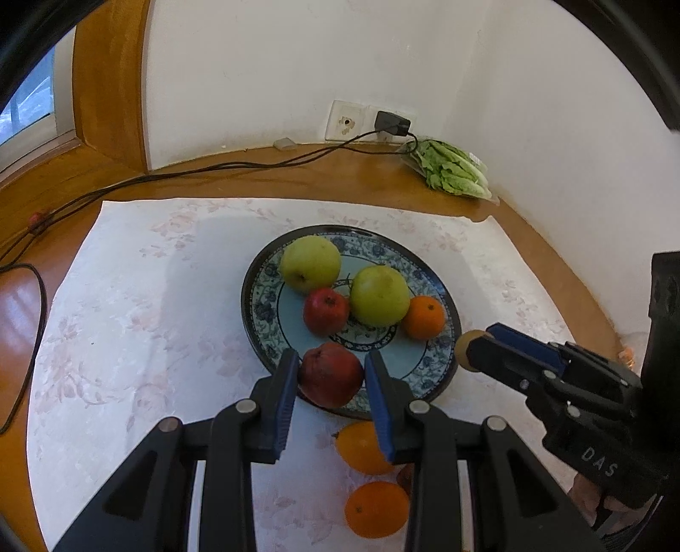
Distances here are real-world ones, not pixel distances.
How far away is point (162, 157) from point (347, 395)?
39.8 cm

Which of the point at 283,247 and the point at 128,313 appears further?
the point at 283,247

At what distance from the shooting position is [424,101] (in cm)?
50.9

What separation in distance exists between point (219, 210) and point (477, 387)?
0.31m

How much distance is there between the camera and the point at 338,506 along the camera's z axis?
115 millimetres

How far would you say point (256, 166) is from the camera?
335 mm

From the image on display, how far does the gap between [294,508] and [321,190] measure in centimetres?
34.3

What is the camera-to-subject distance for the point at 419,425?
2.78 inches

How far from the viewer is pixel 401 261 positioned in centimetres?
24.7

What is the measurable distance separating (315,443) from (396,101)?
64.2cm

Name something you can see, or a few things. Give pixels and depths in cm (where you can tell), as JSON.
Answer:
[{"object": "blue-patterned plate", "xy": [439, 297]}, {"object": "dark red pomegranate", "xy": [330, 374], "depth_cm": 11.2}]

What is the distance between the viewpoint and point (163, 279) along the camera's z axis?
18.2 centimetres

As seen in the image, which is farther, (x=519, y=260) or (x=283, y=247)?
(x=519, y=260)

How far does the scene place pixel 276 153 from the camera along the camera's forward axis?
388 mm

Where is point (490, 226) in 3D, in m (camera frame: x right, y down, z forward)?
(0.277, -0.113, 0.389)

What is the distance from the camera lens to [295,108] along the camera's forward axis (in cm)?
37.2

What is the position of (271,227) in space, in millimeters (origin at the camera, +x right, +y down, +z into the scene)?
(-61, -65, 258)

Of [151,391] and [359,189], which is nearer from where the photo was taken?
[151,391]
